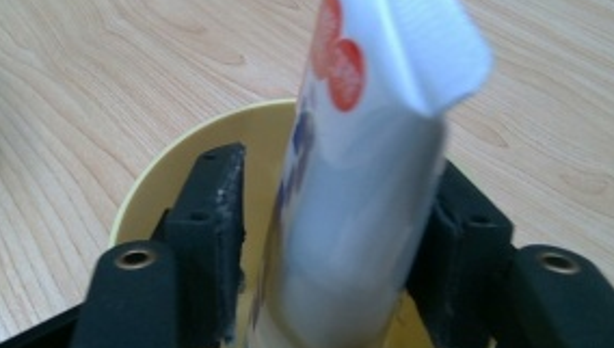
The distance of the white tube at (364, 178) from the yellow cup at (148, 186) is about 55mm.
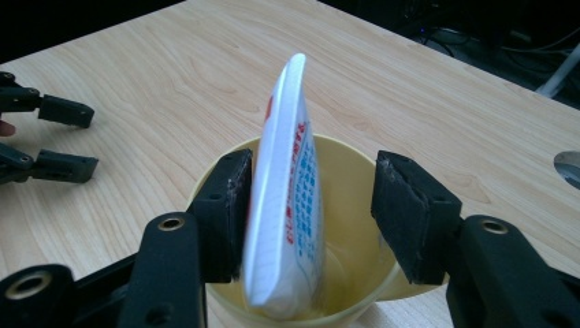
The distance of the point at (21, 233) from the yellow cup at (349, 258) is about 241mm.
